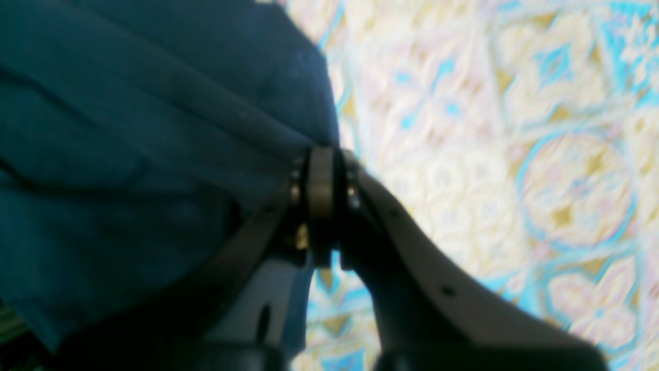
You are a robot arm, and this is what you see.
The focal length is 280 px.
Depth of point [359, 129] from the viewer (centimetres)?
19.3cm.
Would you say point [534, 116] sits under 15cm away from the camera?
No.
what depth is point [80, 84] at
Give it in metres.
0.174m.
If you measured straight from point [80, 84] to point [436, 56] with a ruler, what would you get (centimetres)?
23.1cm.
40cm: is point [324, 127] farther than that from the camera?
No.
